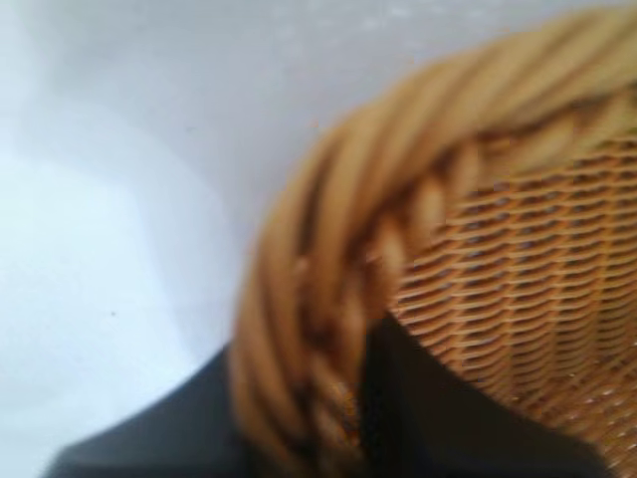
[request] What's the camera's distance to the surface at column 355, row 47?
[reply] Roughly 0.143 m from the viewpoint.
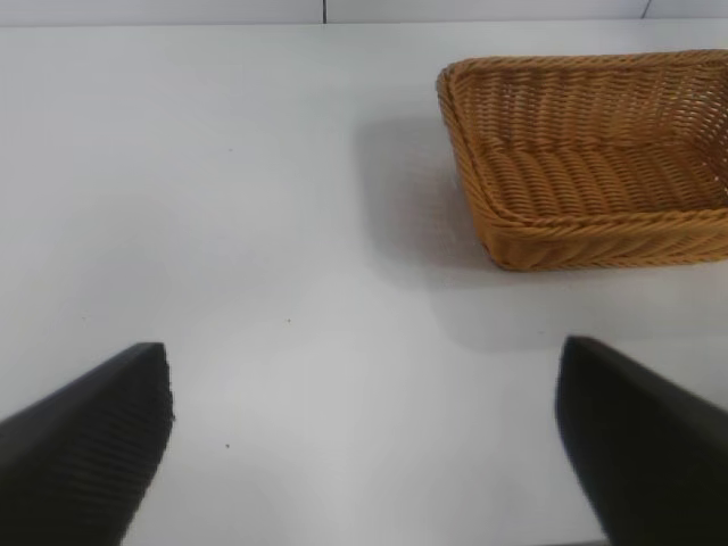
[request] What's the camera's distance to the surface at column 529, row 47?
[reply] Roughly 0.664 m from the viewpoint.
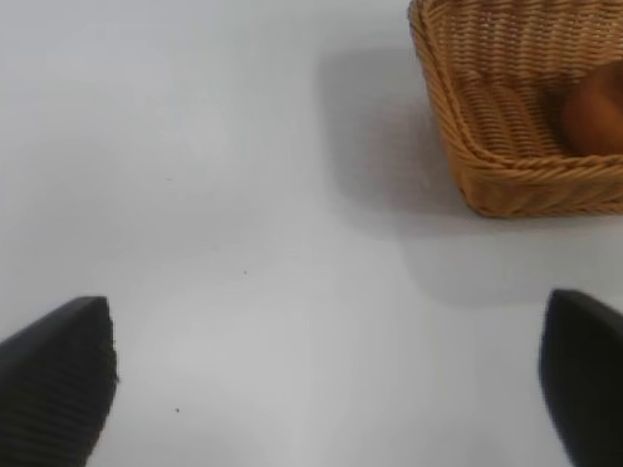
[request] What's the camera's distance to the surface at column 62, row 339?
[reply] Roughly 0.102 m from the viewpoint.
